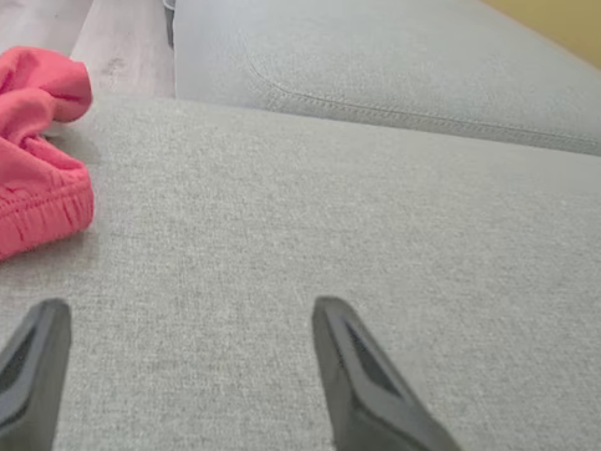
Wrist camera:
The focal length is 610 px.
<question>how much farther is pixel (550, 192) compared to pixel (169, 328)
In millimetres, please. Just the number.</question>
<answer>185</answer>
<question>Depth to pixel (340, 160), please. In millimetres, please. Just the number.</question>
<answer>354</answer>
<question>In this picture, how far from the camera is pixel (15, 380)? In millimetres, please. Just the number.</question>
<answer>80</answer>
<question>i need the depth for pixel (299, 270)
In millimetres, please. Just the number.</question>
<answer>244</answer>
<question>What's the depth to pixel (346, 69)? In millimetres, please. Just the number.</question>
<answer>647</answer>
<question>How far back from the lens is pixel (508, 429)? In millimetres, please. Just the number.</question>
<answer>204</answer>
